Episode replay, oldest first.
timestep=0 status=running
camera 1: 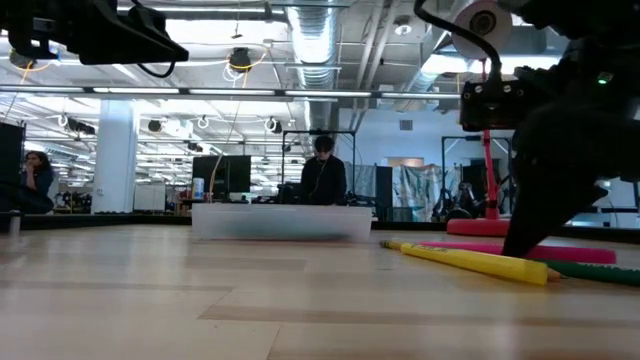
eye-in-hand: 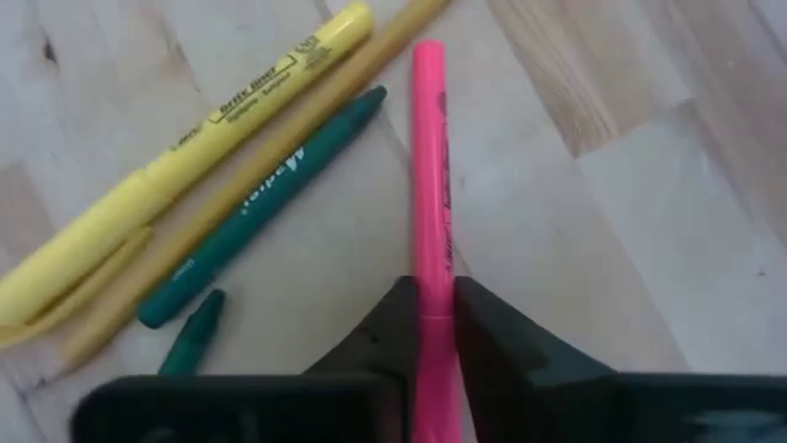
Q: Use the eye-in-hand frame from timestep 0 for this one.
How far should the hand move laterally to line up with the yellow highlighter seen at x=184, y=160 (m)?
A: Left by 0.062 m
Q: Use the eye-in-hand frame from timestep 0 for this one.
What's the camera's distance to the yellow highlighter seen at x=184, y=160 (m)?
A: 0.098 m
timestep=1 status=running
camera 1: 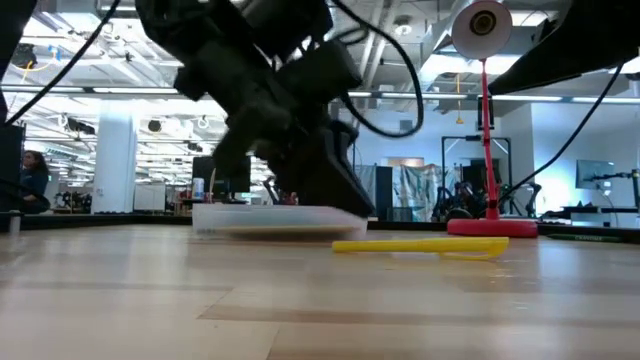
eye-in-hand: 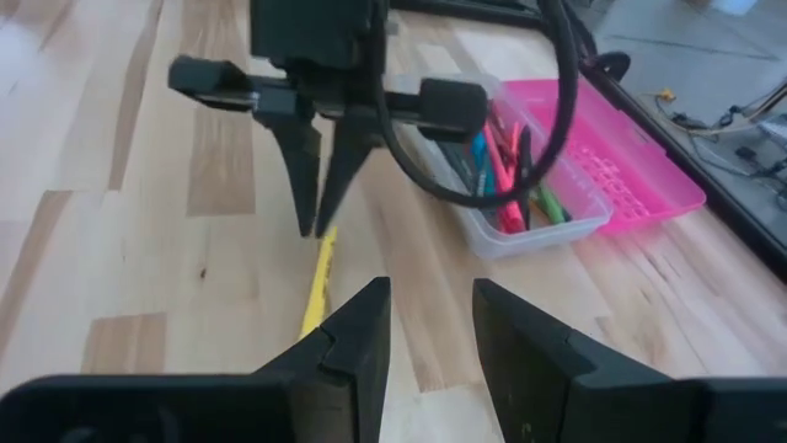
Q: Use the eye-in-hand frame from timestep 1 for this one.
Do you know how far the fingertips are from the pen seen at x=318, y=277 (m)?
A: 0.172 m
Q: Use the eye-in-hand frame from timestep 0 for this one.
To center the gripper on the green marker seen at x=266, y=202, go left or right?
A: Left
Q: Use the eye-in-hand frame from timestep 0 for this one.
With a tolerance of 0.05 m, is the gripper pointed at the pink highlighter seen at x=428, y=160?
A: Yes
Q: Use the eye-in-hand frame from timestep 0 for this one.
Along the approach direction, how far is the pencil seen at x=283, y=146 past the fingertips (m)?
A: 0.008 m
